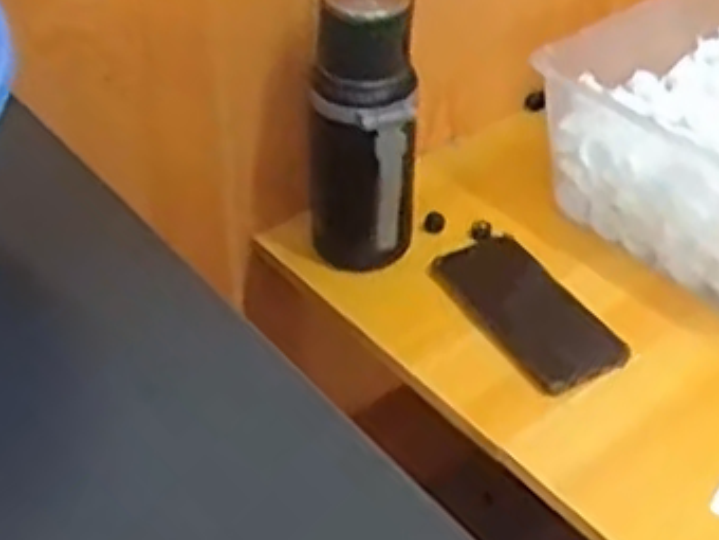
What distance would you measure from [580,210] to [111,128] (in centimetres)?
38.9

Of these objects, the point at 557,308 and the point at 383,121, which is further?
the point at 557,308

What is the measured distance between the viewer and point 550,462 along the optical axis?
2.595ft

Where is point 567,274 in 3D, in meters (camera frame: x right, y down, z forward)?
(0.169, 0.003, 0.946)

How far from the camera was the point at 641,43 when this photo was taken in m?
1.026

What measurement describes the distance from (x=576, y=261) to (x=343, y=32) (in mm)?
280

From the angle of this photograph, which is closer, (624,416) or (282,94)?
(624,416)

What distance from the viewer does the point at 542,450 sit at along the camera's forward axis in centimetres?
79.4

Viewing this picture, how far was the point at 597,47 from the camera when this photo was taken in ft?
3.275

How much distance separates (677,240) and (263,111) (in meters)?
0.338

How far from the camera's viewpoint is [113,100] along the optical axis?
898 millimetres

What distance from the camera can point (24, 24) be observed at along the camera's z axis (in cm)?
77.6

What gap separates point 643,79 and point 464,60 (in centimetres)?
15.9

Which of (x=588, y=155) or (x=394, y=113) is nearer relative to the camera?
(x=394, y=113)

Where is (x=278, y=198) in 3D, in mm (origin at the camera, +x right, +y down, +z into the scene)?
(-65, -58, 962)

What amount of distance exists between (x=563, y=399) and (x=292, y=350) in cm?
35.1

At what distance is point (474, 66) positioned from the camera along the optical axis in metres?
1.056

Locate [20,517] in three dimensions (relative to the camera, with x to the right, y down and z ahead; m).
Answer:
(-0.210, 0.154, 0.752)

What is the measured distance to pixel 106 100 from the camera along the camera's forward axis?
89.5 cm

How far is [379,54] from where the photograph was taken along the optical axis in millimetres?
823

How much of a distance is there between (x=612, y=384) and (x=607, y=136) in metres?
0.206
